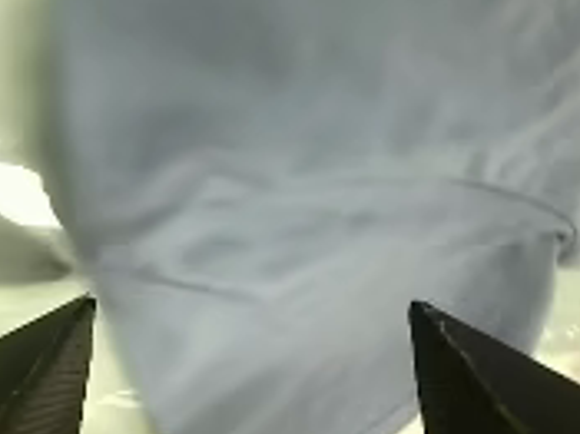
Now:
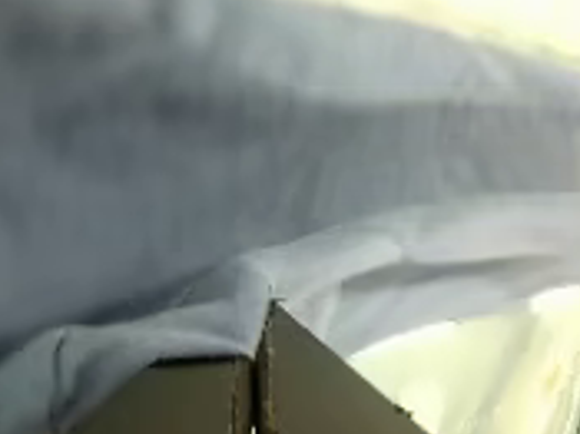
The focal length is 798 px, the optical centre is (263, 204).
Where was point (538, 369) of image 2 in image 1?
out of view
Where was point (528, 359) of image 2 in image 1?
out of view
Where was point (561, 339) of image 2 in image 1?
out of view
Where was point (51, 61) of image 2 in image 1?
out of view
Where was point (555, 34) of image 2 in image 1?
out of view
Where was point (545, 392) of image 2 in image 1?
out of view
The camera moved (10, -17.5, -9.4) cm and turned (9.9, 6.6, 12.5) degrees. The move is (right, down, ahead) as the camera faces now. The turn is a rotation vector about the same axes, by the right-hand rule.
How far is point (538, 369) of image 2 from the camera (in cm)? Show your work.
In image 1: out of view, so can't triangulate
Estimated depth ~ 70.0 cm
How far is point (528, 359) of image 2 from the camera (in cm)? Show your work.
In image 1: out of view, so can't triangulate
Estimated depth ~ 67.0 cm
